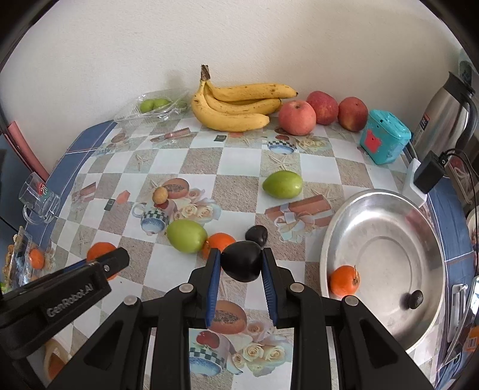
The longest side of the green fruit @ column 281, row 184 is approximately 2.1 inches.
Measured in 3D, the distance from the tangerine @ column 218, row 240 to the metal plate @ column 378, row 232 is 8.8 inches.
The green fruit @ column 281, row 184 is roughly 1.4 inches across.
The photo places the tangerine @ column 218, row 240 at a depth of 7.6 inches.
